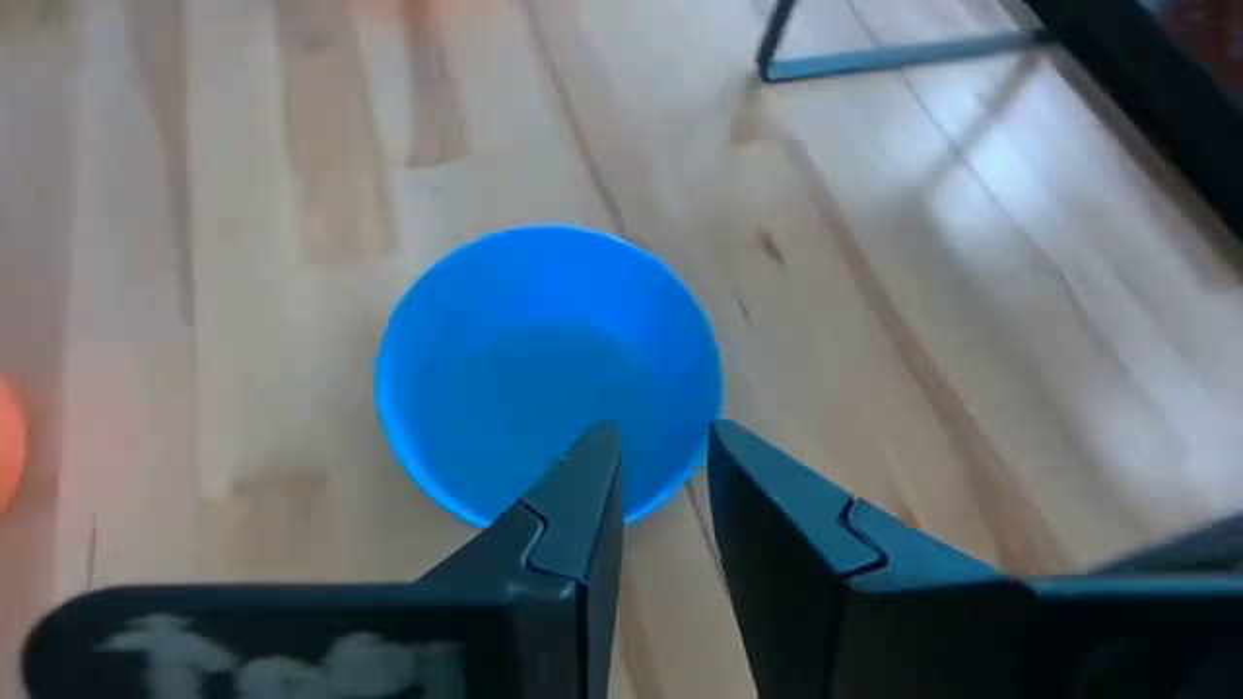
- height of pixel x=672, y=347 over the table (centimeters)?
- 2.6 centimeters
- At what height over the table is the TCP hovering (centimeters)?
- 14.2 centimeters
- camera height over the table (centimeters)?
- 24.5 centimeters
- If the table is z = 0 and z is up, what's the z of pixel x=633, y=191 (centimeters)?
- 0.0 centimeters
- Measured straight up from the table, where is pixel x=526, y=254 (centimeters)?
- 3.6 centimeters
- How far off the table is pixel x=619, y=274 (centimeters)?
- 3.4 centimeters
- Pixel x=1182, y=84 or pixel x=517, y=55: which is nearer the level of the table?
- pixel x=517, y=55
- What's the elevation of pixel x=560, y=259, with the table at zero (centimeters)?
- 3.3 centimeters
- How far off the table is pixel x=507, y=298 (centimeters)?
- 1.8 centimeters
